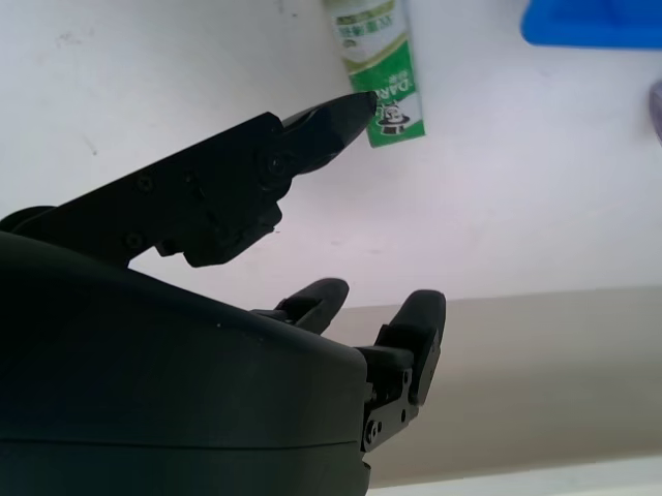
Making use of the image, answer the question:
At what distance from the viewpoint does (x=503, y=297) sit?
59.3 centimetres

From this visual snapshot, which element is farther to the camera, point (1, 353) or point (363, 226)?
point (363, 226)

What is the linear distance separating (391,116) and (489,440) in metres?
0.68

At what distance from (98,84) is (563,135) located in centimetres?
30.2

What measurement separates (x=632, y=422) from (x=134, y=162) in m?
0.88

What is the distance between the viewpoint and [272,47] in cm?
21.2

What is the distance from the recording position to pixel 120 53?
20.9 cm

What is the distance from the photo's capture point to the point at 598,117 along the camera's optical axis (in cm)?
27.6

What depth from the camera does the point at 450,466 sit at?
69.7 cm

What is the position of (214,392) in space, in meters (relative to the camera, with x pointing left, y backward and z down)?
(0.019, -0.063, 0.022)

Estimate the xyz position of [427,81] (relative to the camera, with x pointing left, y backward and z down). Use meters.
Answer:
(-0.052, -0.238, -0.099)

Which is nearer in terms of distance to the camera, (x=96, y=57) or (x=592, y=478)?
(x=96, y=57)

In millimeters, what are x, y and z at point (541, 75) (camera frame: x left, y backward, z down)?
(-121, -242, -104)

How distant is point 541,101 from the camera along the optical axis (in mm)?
259

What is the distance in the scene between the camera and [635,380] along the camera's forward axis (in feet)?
2.45

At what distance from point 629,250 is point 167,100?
505 millimetres

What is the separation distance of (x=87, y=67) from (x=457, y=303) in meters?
0.54

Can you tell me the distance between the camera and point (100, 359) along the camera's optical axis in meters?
0.05

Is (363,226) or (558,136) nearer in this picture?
(558,136)

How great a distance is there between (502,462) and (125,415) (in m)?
0.79

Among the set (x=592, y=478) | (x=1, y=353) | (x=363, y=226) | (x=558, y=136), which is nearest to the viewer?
(x=1, y=353)

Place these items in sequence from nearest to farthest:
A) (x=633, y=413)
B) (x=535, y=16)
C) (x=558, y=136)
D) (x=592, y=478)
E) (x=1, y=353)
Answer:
(x=1, y=353) → (x=535, y=16) → (x=558, y=136) → (x=592, y=478) → (x=633, y=413)

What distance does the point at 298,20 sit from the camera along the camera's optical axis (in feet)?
0.66
